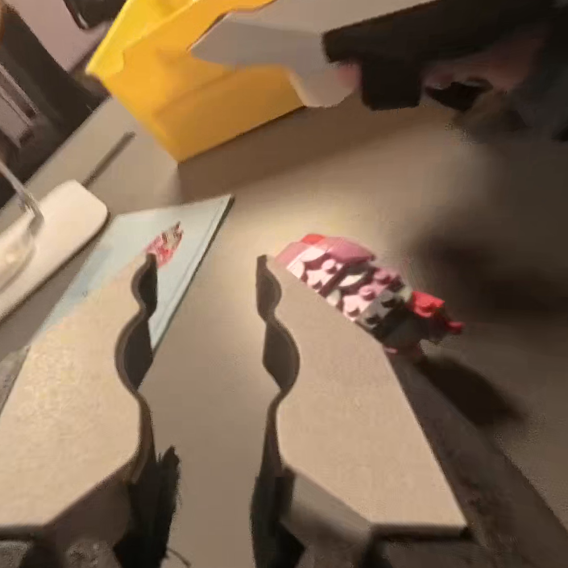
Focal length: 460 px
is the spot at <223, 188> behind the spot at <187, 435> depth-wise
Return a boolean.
true
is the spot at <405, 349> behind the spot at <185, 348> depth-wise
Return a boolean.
false
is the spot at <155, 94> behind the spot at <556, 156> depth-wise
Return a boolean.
true
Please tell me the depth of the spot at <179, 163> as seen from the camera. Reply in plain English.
Depth: 40 centimetres.
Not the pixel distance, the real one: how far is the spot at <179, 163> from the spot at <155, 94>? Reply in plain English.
Just about 7 centimetres.
